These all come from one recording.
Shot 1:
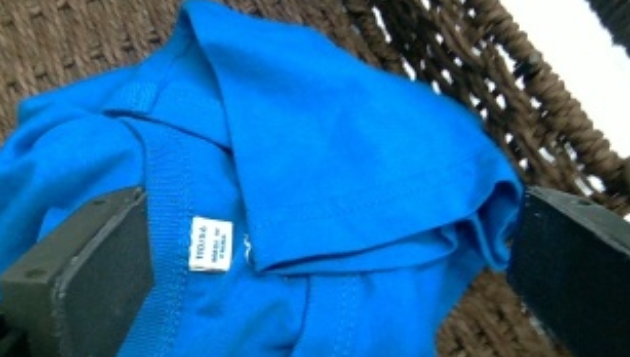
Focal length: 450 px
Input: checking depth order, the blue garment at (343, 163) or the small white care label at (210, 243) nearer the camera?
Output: The small white care label
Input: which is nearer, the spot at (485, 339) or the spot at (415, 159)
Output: The spot at (415, 159)
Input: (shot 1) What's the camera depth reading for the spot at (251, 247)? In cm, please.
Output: About 12.7 cm
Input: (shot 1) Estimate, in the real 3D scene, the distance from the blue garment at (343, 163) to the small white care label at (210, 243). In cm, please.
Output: About 5.1 cm
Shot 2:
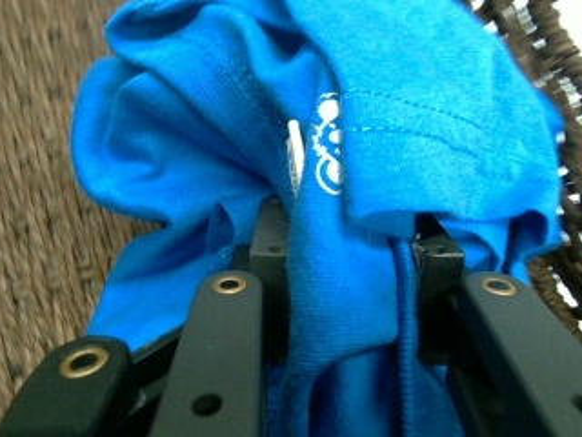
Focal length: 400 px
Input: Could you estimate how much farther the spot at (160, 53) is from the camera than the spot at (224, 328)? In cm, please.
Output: About 3.3 cm
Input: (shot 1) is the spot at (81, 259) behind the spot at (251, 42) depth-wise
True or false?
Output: False
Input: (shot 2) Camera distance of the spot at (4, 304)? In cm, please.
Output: About 13.8 cm
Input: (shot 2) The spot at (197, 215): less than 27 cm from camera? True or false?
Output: True
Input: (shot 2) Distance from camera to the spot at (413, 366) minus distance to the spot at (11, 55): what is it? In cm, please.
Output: About -8.3 cm
